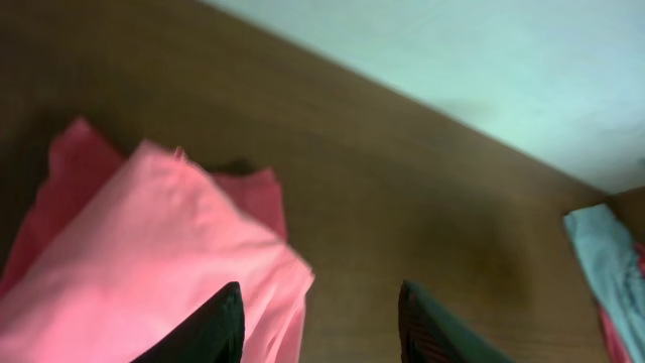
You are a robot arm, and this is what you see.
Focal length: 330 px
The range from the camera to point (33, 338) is 16.7 centimeters.
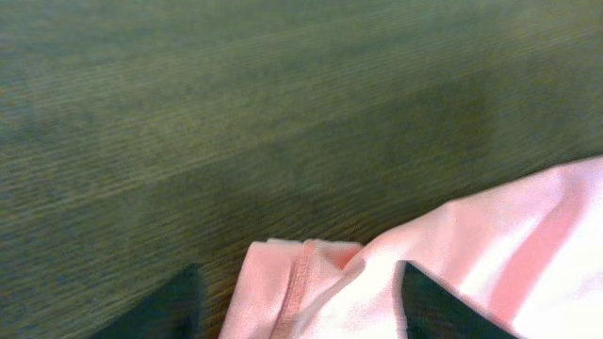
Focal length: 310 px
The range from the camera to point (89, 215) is 13.0 centimeters.
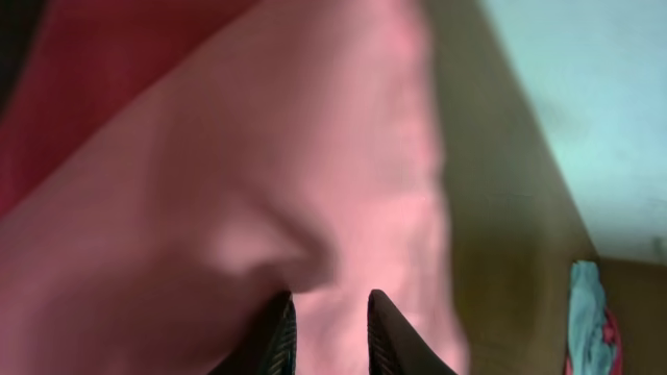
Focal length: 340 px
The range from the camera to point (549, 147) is 61.2 centimeters.
